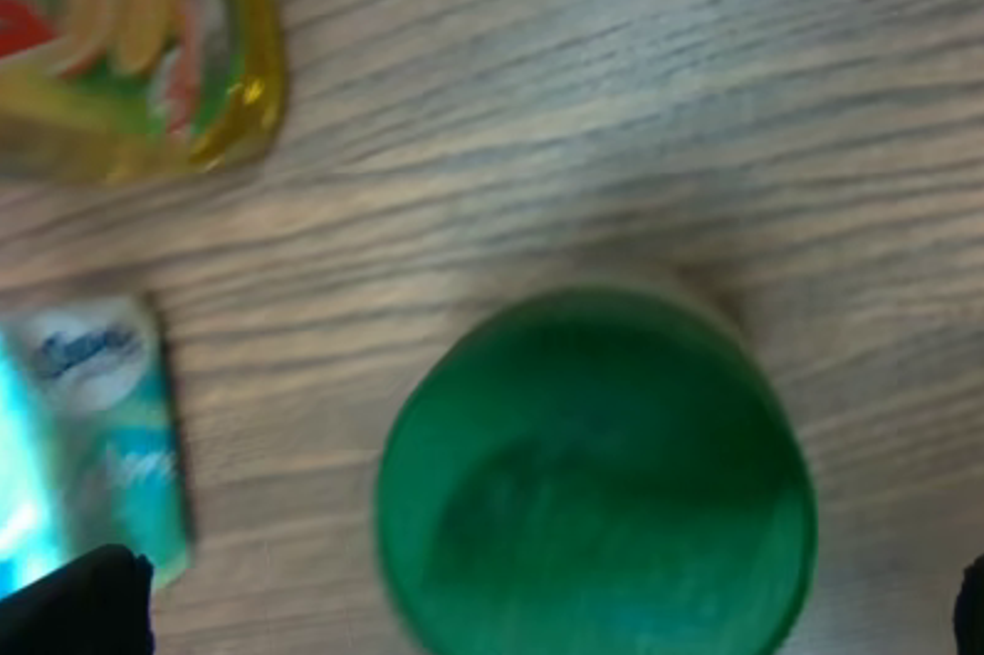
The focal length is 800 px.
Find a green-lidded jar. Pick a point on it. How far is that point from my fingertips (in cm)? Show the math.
Where the fingertips would meet: pixel (572, 592), depth ≈ 9.5 cm
Green-lidded jar: pixel (599, 510), depth ≈ 11.4 cm
Ahead = object depth − fingertip depth = 11.4 − 9.5 = 1.9 cm
Right of the fingertips ≈ 0.4 cm
Down from the fingertips ≈ -0.5 cm
Total distance = √(ahead² + right² + down²) = √(1.9² + 0.4² + (-0.5)²) = 2.0 cm
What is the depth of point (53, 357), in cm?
17.0
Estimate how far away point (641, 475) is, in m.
0.112
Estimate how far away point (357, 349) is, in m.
0.203
